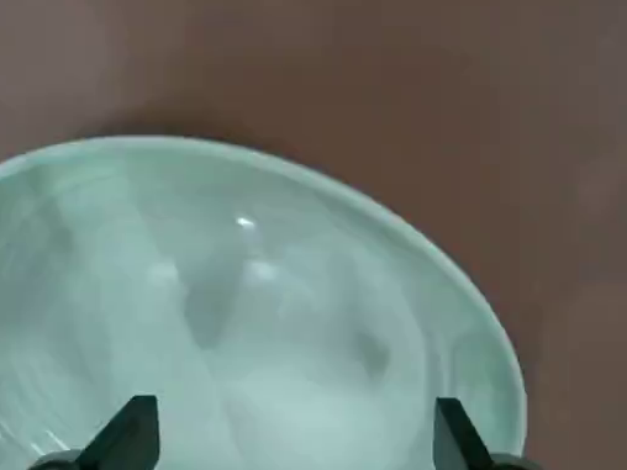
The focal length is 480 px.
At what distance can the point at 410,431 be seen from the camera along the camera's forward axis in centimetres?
17.2

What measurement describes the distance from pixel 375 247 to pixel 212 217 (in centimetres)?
4.8

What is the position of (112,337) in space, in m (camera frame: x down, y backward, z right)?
(0.036, -0.168, -0.070)

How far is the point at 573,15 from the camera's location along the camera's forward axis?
108 millimetres

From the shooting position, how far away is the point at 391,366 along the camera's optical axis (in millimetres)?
160

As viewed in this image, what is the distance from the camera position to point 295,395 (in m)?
0.17

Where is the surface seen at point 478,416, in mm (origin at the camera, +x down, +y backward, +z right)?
(60, -155, 55)

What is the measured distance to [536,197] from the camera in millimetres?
129

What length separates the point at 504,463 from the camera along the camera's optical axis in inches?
3.97

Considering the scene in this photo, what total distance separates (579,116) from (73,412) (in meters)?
0.19

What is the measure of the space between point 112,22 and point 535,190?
11.7 centimetres

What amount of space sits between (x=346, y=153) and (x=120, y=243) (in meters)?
0.07

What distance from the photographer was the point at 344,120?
12.6 centimetres

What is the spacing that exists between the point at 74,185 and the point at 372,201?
3.22 inches

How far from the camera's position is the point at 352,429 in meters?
0.18

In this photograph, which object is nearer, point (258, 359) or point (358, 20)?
point (358, 20)

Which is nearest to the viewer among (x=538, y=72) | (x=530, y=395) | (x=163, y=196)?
(x=538, y=72)

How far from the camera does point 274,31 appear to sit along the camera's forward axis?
0.12 m

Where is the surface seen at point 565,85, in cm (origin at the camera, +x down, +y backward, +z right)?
(-3.6, -11.5, 6.1)

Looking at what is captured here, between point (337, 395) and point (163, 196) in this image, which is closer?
point (163, 196)

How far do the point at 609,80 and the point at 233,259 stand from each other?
110 millimetres

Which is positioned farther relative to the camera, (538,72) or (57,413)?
(57,413)

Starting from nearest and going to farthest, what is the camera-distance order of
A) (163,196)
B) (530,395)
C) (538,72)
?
(538,72), (163,196), (530,395)
